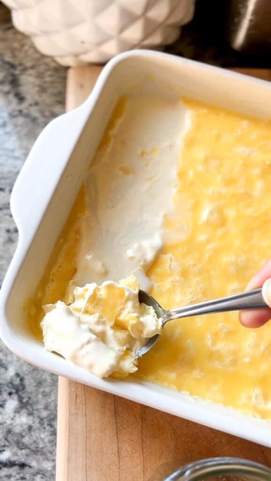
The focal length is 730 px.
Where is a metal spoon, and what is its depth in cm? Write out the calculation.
Position in the image: (199, 309)
Opposite edges: (137, 351), (262, 296)
Size in the image = sqrt((262 - 137)**2 + (351 - 296)**2) = 137 px
Actual size ~ 9.4 cm
Distance = focal length * actual size / size in the image = 730 * 9.4 / 137 = 50.1 cm
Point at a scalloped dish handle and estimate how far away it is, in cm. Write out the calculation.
Position in the image: (45, 168)
Opposite edges: (19, 233), (85, 103)
Size in the image = sqrt((85 - 19)**2 + (233 - 103)**2) = 146 px
Actual size ~ 10.7 cm
Distance = focal length * actual size / size in the image = 730 * 10.7 / 146 = 53.5 cm
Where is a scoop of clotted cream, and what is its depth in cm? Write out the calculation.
Position in the image: (101, 327)
Opposite edges: (43, 336), (160, 319)
Size in the image = sqrt((160 - 43)**2 + (336 - 319)**2) = 118 px
Actual size ~ 8.0 cm
Distance = focal length * actual size / size in the image = 730 * 8.0 / 118 = 49.5 cm
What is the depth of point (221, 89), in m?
0.60
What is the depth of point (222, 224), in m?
0.57
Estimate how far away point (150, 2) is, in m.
0.59
